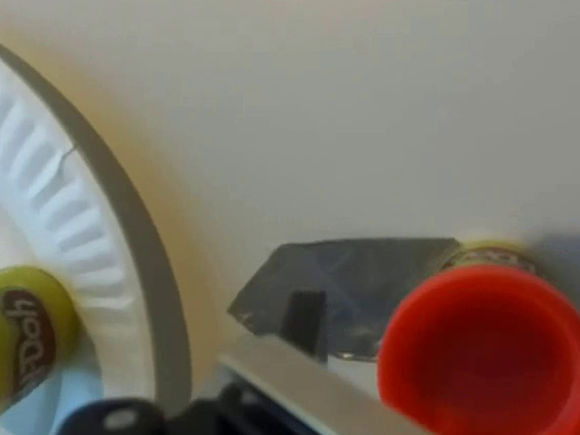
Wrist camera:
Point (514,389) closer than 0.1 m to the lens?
no
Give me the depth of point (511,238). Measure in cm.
21.0
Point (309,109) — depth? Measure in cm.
21.8
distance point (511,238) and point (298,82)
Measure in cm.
7.5
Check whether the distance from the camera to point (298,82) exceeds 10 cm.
yes
